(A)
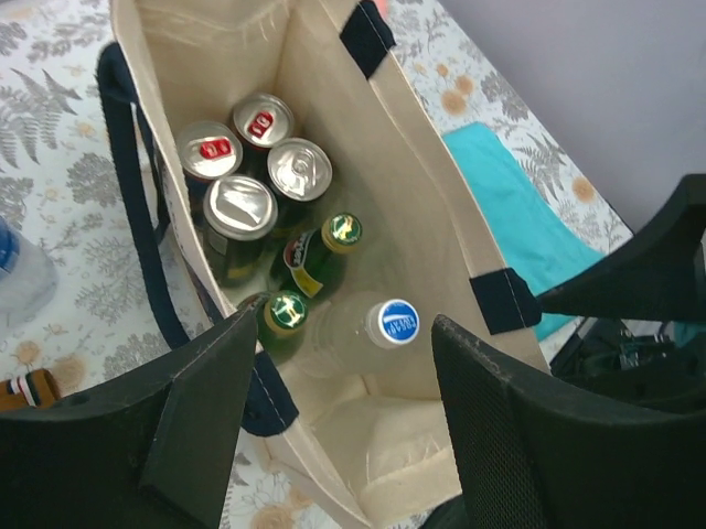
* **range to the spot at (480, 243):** 10 inches
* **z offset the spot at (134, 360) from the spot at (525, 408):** 13 inches
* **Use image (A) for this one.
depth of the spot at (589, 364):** 21 inches
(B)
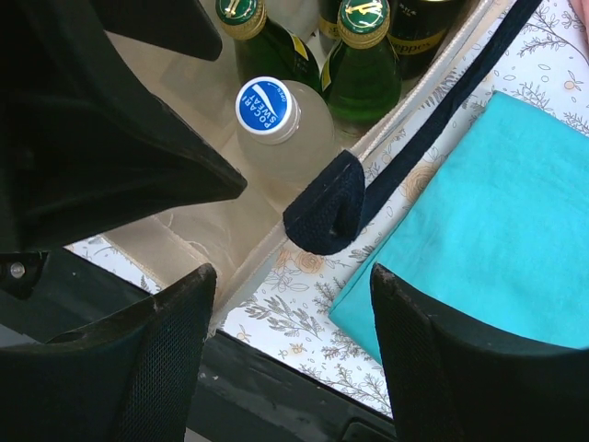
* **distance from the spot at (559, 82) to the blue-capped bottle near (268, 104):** 13 inches
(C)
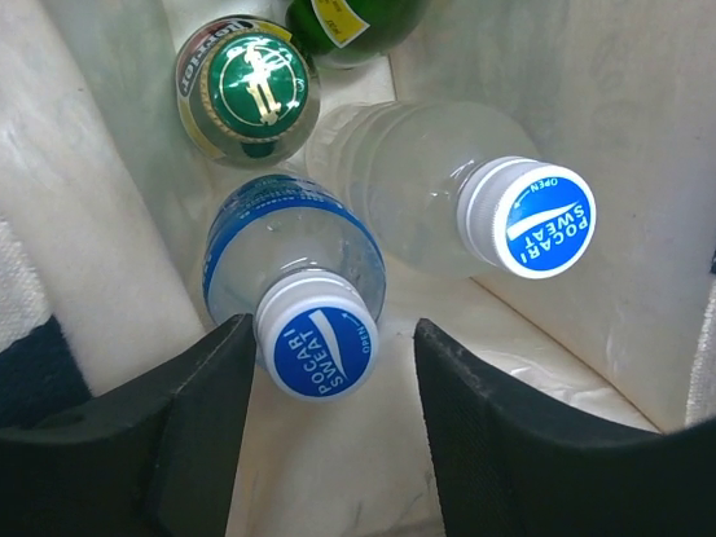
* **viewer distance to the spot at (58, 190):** 3 inches
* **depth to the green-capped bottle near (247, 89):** 5 inches
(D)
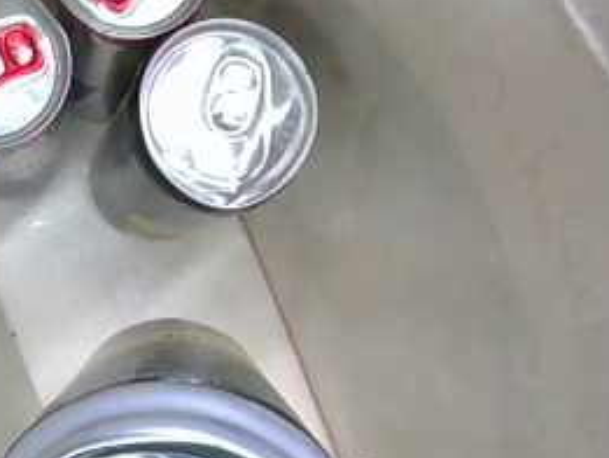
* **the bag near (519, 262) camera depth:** 11 inches
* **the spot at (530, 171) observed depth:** 10 inches
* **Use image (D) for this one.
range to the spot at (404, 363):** 14 inches
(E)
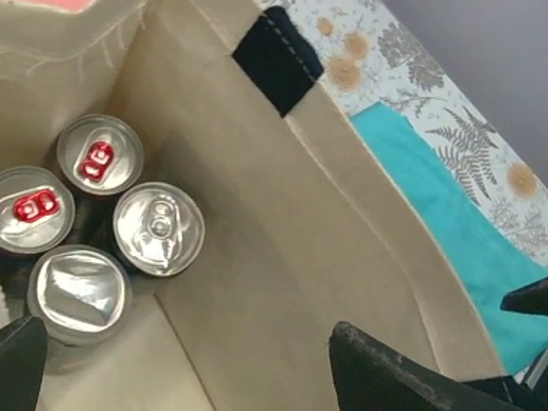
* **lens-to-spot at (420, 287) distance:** 11 inches
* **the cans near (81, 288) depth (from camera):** 11 inches
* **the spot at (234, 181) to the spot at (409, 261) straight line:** 4 inches
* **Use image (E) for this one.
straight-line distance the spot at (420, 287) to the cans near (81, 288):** 7 inches
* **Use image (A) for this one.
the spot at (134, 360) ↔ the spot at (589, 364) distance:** 21 inches
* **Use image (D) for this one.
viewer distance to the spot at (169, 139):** 11 inches
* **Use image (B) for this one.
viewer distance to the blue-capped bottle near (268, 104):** 7 inches
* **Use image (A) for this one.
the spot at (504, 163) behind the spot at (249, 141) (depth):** 8 inches
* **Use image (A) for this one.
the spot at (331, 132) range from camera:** 14 inches
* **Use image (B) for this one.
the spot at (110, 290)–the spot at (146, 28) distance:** 14 inches
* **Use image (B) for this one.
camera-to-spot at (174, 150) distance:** 4 inches
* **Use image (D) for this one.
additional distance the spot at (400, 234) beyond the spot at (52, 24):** 2 inches
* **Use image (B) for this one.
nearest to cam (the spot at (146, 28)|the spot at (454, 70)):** the spot at (146, 28)
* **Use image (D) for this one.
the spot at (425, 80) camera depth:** 11 inches
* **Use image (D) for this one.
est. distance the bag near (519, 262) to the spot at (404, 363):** 4 inches
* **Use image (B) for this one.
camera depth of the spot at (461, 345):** 3 inches
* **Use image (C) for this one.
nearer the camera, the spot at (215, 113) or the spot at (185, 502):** the spot at (185, 502)
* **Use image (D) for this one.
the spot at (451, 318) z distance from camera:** 13 inches
